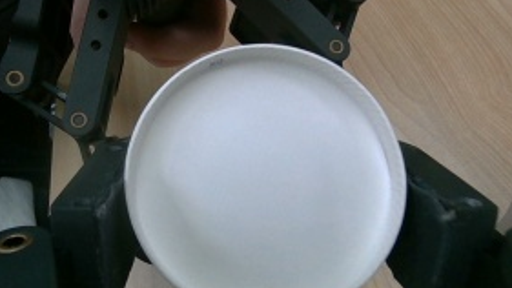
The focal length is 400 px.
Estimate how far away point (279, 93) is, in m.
0.082
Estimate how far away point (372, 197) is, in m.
0.078
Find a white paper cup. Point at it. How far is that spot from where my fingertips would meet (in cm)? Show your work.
Where the fingertips would meet: pixel (252, 166), depth ≈ 11.2 cm
White paper cup: pixel (266, 166), depth ≈ 8.0 cm
Ahead = object depth - fingertip depth = 8.0 - 11.2 = -3.2 cm
Right of the fingertips ≈ 0.0 cm
Down from the fingertips ≈ -0.2 cm
Straight-line distance = √(ahead² + right² + down²) = √((-3.2)² + 0.0² + (-0.2)²) = 3.2 cm
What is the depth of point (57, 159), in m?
0.311
